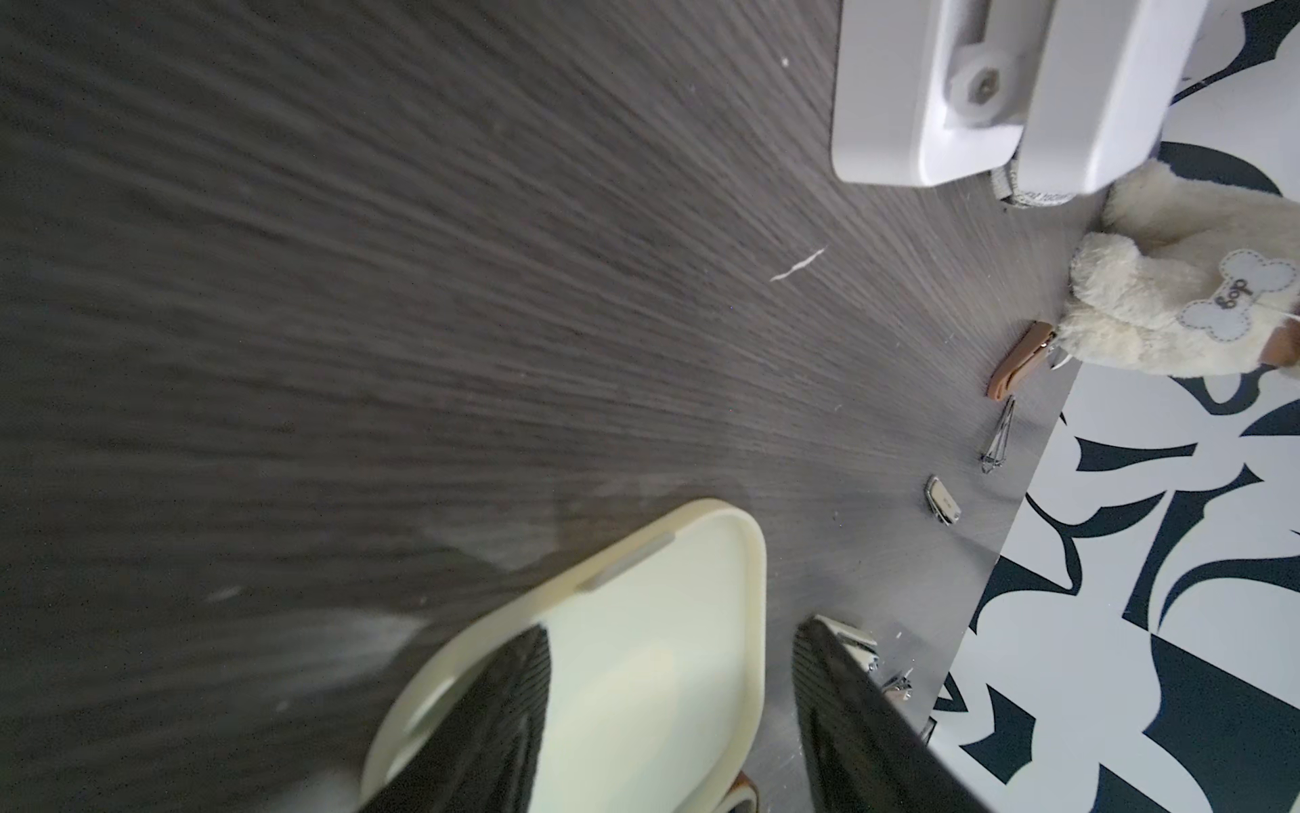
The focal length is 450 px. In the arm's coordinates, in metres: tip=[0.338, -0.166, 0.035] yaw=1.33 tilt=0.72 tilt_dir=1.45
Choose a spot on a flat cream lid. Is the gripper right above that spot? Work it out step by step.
Flat cream lid: at (655, 689)
Where the gripper would land: (617, 604)
Offset right in the picture ~ 0.009 m
Offset up in the picture ~ -0.033 m
Picture right, in the arm's axes = (cos(yaw), sin(yaw)) = (cos(1.33), sin(1.33)) = (0.238, 0.971)
Picture up, in the arm's axes = (-sin(yaw), cos(yaw)) = (-0.971, 0.238)
Move = offset right * picture right + offset up * picture up = 0.009 * (0.238, 0.971) + (-0.033) * (-0.971, 0.238) = (0.034, 0.001) m
Goal = tip + move = (0.338, -0.166) + (0.034, 0.001) = (0.372, -0.165) m
Length of the move = sqrt(0.034**2 + 0.001**2) = 0.034 m
Lined up (within 0.02 m)? 0.034 >= 0.02, so no
